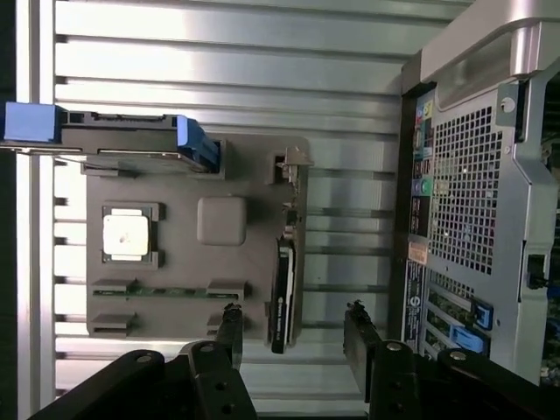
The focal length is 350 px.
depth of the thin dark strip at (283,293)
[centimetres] I'd estimate 28 centimetres.
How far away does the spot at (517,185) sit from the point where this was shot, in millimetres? That's 198 millimetres.
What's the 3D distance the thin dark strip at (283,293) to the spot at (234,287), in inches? 3 inches
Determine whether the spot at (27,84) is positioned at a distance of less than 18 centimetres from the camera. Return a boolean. false
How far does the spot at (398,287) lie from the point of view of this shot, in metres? Roughly 0.35 metres from the viewpoint.
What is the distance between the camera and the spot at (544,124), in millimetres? About 338 millimetres.
